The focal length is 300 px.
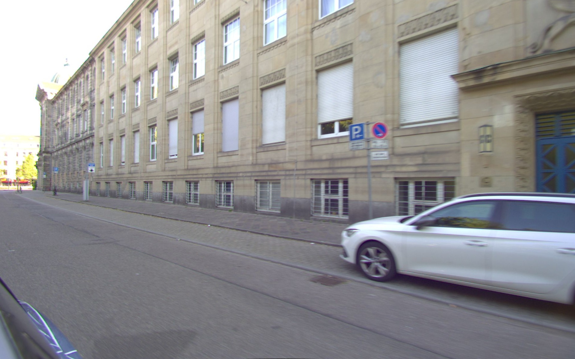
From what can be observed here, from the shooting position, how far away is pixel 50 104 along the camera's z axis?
174ft

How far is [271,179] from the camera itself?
12.8 m

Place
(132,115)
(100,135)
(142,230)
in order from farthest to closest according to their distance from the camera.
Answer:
(100,135)
(132,115)
(142,230)

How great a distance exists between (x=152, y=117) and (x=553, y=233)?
23.6m

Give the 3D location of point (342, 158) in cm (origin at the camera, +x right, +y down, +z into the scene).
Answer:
(211, -69, 1063)

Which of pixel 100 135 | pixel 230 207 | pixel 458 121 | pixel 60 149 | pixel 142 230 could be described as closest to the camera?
pixel 458 121

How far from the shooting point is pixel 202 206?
1675cm

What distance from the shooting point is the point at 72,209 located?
1918 cm

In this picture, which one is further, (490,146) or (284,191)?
(284,191)

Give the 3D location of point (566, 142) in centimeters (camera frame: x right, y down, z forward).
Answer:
(658, -81, 693)

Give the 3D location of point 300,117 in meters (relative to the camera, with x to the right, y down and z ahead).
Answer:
(0.69, -2.37, 11.89)

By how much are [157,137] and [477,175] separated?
19751mm

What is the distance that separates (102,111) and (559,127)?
37.0m

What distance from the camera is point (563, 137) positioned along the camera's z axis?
7.00 m

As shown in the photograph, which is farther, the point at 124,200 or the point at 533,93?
the point at 124,200

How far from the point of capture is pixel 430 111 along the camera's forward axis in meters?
8.82

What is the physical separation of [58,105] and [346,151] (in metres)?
57.4

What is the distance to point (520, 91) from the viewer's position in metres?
6.94

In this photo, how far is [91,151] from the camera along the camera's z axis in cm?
3507

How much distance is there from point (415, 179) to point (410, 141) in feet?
3.70

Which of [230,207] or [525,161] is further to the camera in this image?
[230,207]

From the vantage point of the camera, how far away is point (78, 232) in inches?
389

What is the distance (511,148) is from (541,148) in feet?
2.96
